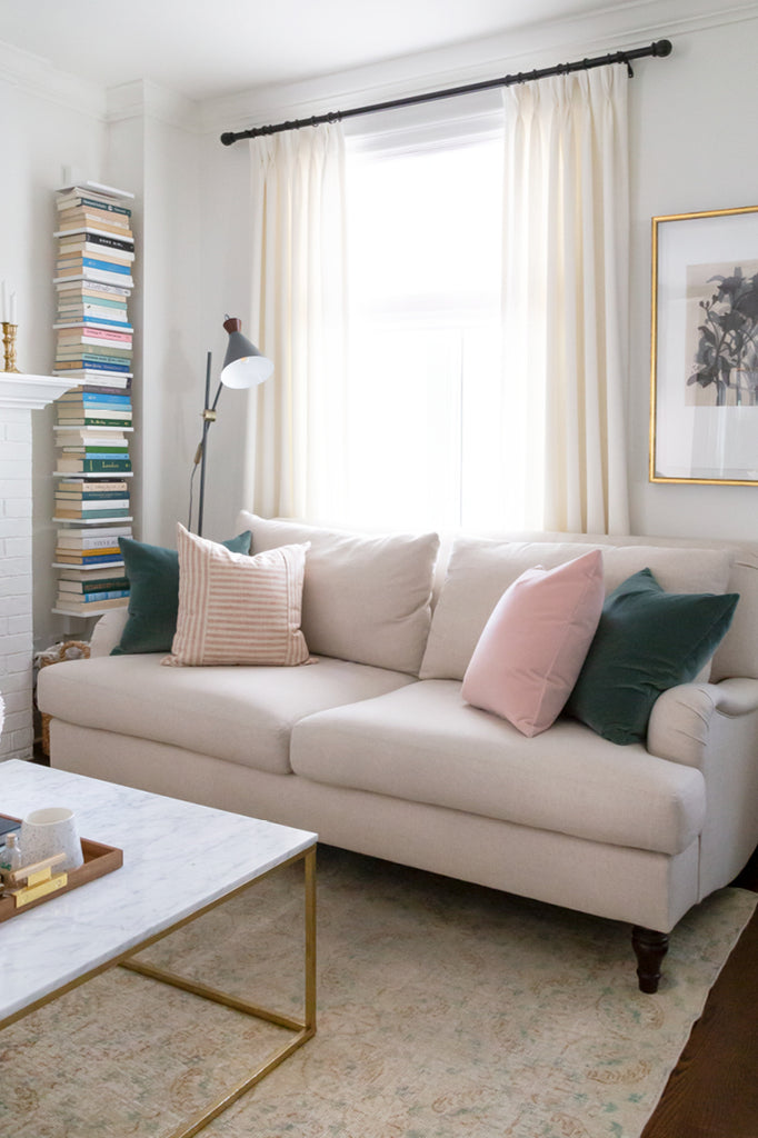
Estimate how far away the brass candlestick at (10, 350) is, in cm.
357.6
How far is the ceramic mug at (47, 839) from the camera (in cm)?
173.9
